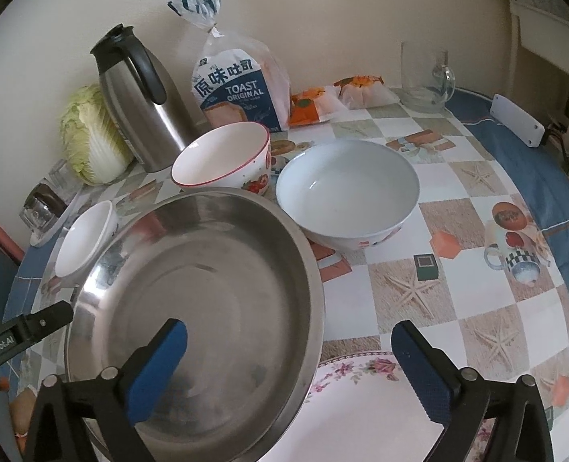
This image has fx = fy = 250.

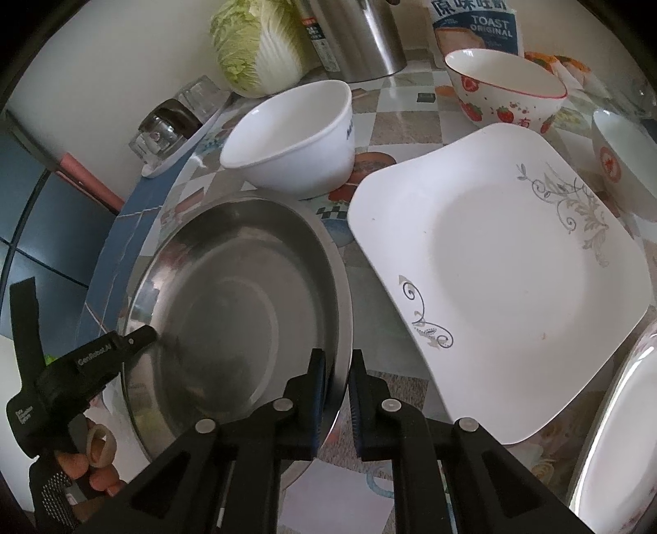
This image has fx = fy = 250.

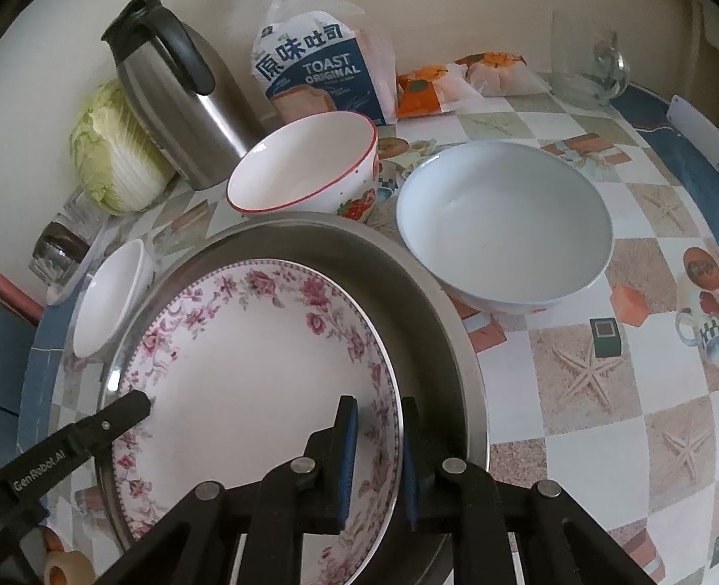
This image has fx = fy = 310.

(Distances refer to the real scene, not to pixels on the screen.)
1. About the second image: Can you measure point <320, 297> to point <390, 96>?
~9.8 inches
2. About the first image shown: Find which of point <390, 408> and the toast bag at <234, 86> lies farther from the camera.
The toast bag at <234, 86>
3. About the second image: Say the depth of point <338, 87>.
~6.2 inches
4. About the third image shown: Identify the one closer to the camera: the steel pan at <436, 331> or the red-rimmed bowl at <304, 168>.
The steel pan
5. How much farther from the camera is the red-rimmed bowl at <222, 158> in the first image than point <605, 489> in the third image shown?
7.6 inches
